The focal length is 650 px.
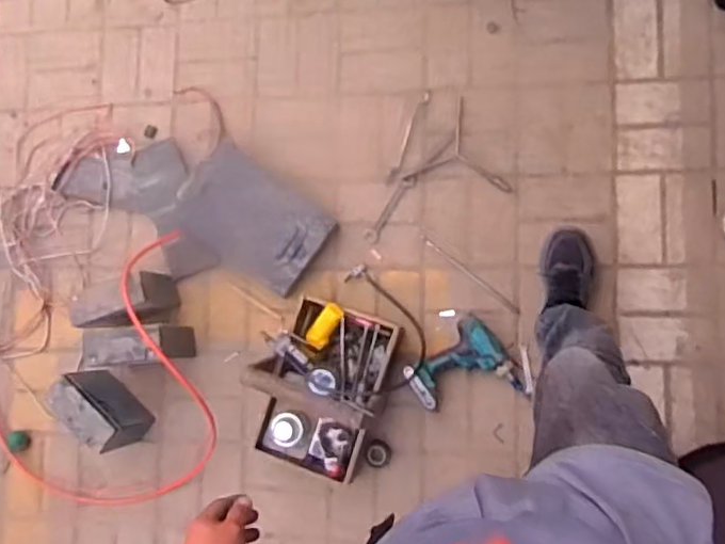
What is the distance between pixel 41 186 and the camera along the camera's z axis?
61.93 inches

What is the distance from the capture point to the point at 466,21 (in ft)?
4.72

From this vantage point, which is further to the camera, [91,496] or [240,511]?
[91,496]

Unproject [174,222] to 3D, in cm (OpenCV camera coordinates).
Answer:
(-44.3, -11.7, 153.3)

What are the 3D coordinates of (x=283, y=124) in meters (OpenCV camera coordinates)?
(-0.184, -0.341, 1.503)

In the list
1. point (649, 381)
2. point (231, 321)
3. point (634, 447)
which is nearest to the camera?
point (634, 447)

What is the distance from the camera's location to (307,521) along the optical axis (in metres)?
1.42

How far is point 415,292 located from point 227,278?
1.385 feet

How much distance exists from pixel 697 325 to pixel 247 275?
0.94m

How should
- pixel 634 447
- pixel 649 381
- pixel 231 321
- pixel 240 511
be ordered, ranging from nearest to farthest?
pixel 634 447 < pixel 240 511 < pixel 649 381 < pixel 231 321

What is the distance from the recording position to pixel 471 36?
1437 mm

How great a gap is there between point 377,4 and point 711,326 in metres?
0.99

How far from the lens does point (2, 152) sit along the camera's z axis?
1.62m

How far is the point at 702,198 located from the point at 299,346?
87.9cm

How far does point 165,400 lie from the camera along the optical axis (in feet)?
4.94

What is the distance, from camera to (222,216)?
4.785 ft

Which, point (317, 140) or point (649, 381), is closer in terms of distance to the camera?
point (649, 381)

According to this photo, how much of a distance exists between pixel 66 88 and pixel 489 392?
125.1cm

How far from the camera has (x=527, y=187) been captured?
1.39 metres

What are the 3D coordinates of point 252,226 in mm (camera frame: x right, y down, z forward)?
(-241, -99, 1423)

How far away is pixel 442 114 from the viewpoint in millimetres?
1433

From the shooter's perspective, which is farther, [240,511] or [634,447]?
[240,511]

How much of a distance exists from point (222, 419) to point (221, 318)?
0.754 ft
